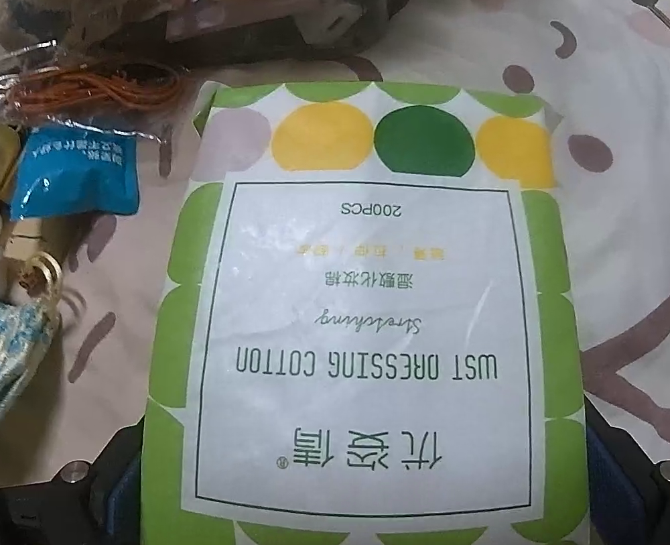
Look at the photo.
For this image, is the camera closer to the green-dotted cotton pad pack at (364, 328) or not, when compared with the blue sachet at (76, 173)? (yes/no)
Yes
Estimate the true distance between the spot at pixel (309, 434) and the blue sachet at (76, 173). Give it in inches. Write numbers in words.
Six inches
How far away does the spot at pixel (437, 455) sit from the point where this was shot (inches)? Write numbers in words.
Three inches
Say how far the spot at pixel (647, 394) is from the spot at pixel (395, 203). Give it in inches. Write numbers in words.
Four inches
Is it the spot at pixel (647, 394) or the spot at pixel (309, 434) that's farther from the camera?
The spot at pixel (647, 394)
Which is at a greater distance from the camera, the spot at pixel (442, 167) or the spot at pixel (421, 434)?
The spot at pixel (442, 167)
